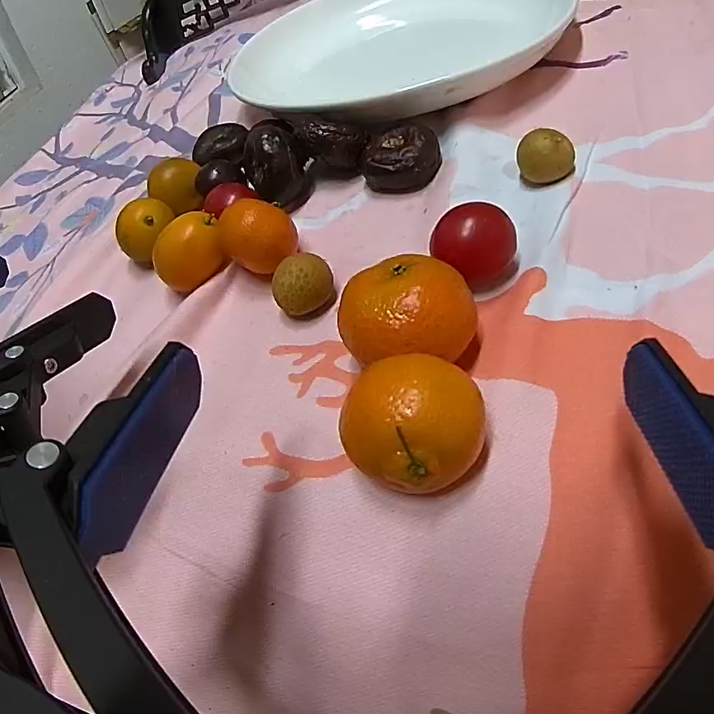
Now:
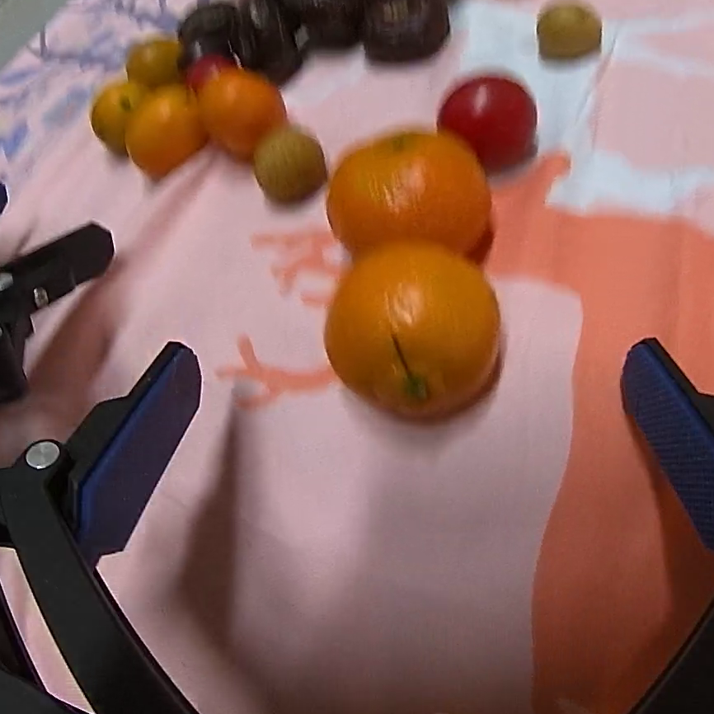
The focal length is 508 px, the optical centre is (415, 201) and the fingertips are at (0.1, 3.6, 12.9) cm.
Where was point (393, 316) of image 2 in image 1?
[396, 410]
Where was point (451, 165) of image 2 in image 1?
[442, 286]
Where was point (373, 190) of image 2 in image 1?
[376, 308]
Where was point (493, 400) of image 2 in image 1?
[482, 479]
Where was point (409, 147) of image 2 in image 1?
[406, 270]
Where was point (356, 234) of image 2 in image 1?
[364, 346]
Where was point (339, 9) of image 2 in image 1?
[342, 140]
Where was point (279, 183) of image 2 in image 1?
[295, 302]
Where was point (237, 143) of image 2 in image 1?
[254, 264]
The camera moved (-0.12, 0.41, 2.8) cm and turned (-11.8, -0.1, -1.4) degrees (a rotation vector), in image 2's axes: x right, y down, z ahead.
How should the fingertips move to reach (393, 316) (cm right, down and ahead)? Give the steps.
In image 1: (396, 410)
Lens distortion: too large to triangulate
Estimated depth ~ 10.6 cm
Right of the camera = (x - centre x) * depth / focal length = (393 - 415) * 10.6 / 508 = -0.5 cm
Down from the camera = (y - centre y) * depth / focal length = (316 - 201) * 10.6 / 508 = 2.4 cm
Offset = (right, down, depth) - fingertips = (-0.5, 2.4, 10.6) - (0.1, 3.6, 12.9) = (-0.6, -1.2, -2.3) cm
If I closed now, would that point be between the fingertips? maybe
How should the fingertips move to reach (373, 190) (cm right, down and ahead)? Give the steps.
In image 1: (376, 308)
Lens distortion: too large to triangulate
Estimated depth ~ 13.2 cm
Right of the camera = (x - centre x) * depth / focal length = (373 - 415) * 13.2 / 508 = -1.1 cm
Down from the camera = (y - centre y) * depth / focal length = (190 - 201) * 13.2 / 508 = -0.3 cm
Offset = (right, down, depth) - fingertips = (-1.1, -0.3, 13.2) - (0.1, 3.6, 12.9) = (-1.2, -3.9, 0.3) cm
If I closed now, would that point be between the fingertips? no
